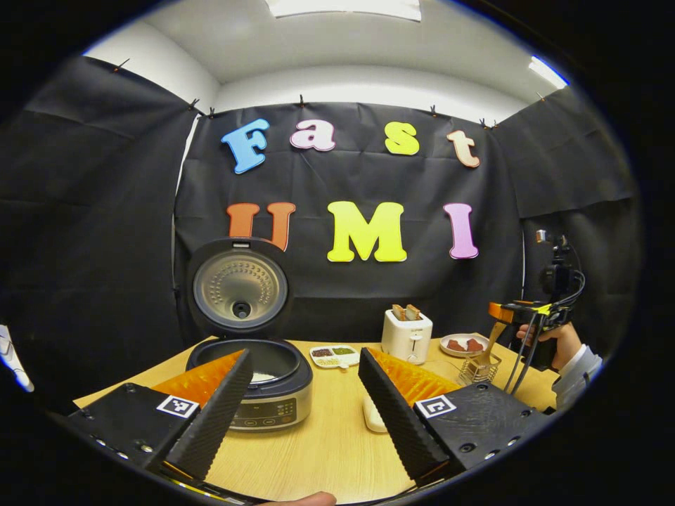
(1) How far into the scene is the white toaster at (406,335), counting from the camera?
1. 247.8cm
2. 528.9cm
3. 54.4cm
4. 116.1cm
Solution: 3
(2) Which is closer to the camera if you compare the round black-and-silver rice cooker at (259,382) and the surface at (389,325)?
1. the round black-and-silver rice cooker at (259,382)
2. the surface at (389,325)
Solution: 1
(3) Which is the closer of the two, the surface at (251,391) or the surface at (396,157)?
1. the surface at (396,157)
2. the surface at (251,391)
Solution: 2
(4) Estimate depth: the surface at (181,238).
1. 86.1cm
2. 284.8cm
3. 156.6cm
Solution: 1
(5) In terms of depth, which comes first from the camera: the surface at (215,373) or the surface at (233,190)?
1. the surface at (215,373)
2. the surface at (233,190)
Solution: 1
